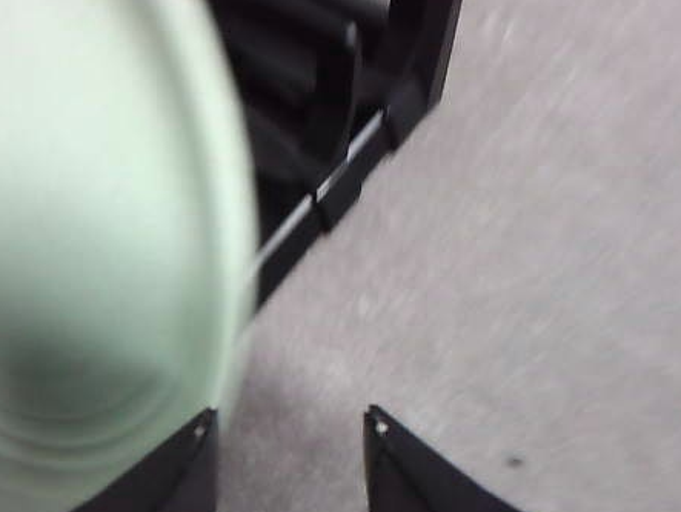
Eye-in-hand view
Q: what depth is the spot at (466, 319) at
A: 0.266 m
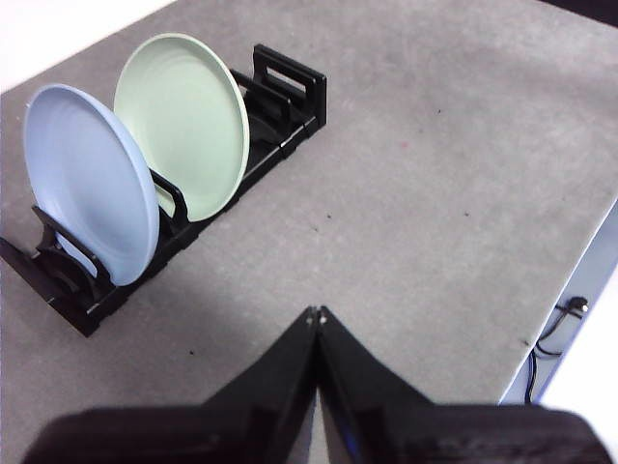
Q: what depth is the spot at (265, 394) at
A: 0.082 m
